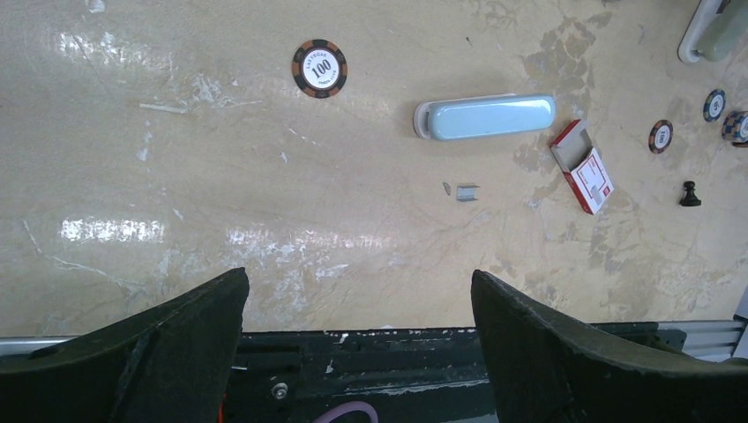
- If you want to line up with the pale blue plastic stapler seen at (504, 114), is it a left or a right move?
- right
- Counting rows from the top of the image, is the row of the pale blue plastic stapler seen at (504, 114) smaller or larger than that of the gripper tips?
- smaller
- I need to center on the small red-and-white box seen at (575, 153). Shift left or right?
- right
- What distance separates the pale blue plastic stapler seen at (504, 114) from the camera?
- 28.8 centimeters
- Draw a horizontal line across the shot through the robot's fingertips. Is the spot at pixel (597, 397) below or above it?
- below
